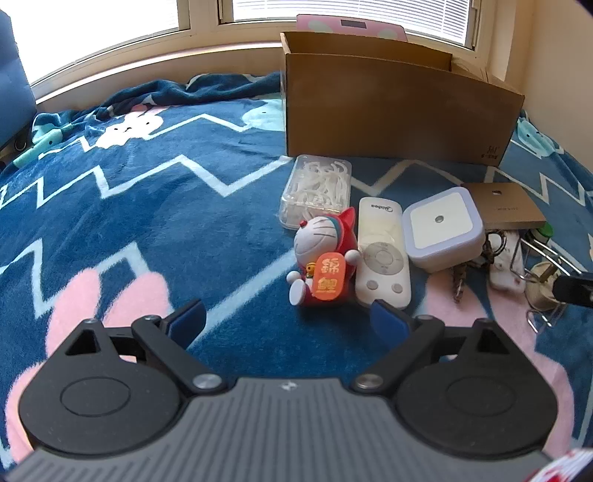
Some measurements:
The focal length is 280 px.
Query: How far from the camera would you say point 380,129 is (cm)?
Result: 29.7
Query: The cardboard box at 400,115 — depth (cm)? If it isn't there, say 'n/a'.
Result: 28.1
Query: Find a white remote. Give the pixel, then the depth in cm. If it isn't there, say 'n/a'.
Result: 382,256, 20.0 cm
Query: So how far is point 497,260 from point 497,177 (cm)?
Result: 19.5
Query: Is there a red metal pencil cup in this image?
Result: Nope
